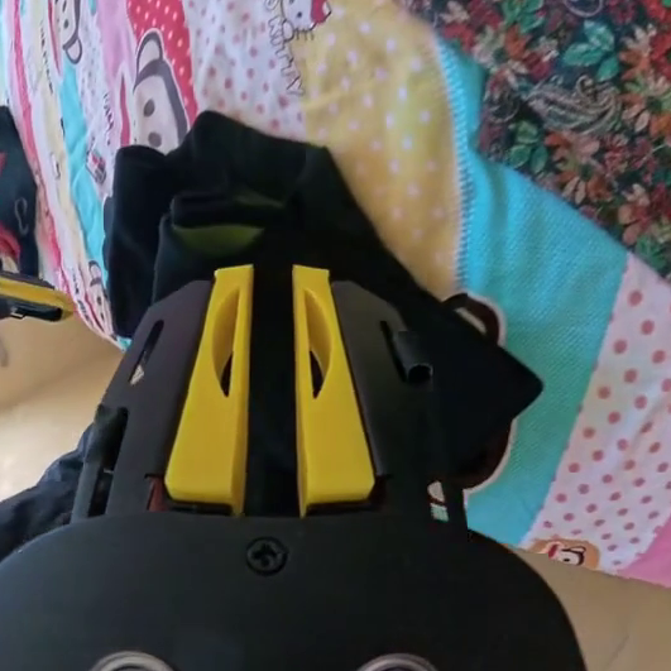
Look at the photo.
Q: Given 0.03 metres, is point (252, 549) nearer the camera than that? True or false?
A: False
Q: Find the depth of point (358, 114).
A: Around 0.188 metres
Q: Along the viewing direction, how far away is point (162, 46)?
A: Around 0.226 metres
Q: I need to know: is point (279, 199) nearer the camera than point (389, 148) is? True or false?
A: False
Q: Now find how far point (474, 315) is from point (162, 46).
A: Around 0.345 metres
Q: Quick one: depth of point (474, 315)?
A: Around 0.205 metres
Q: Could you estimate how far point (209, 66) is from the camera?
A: Around 0.214 metres
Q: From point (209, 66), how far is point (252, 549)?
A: Around 0.306 metres
